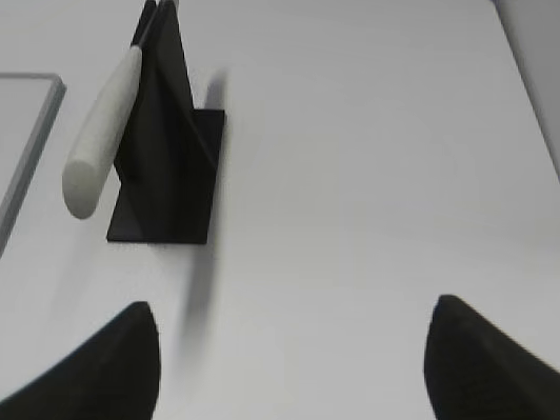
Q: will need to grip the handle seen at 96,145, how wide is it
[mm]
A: I'd estimate 21 millimeters.
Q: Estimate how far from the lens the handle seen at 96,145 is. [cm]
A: Close to 28 centimeters.
